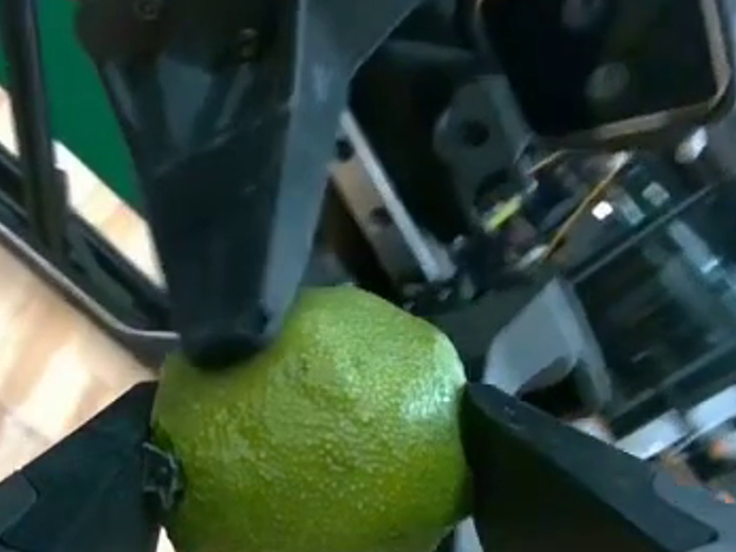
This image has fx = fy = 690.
How much distance separates the camera from the green lime at (310, 446)? Use centimetres. Tell me briefly. -> The distance between the lens and the green lime at (310, 446) is 8.1 centimeters.
How much distance separates the camera from the point at (732, 470)? Use centimetres. Tell me briefly. -> The distance between the lens and the point at (732, 470) is 416.3 centimeters.
How much distance separates the camera from the point at (427, 370)? Use centimetres. Tell me briefly. -> The distance between the lens and the point at (427, 370) is 9.4 centimeters.
How much distance separates the camera from the point at (499, 451)? Use centimetres. Tell me briefly. -> The distance between the lens and the point at (499, 451) is 9.6 centimeters.
How much distance separates the camera from the point at (92, 313)? Use centimetres. Tell me briefly. -> The distance between the lens and the point at (92, 313) is 47.6 centimeters.
How much distance separates the camera from the point at (185, 69)? Use centimetres. Tell me briefly. -> The distance between the lens and the point at (185, 69) is 11.9 centimeters.
